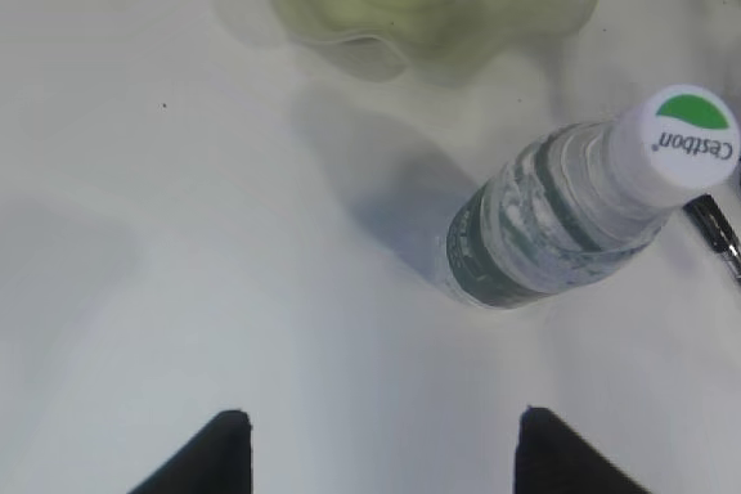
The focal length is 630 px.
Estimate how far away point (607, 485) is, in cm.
9.0
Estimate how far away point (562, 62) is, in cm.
36.1
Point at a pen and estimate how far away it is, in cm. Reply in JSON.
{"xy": [703, 209], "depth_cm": 35.9}
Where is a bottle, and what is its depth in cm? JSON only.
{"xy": [592, 192], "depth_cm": 19.6}
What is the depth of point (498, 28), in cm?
35.5
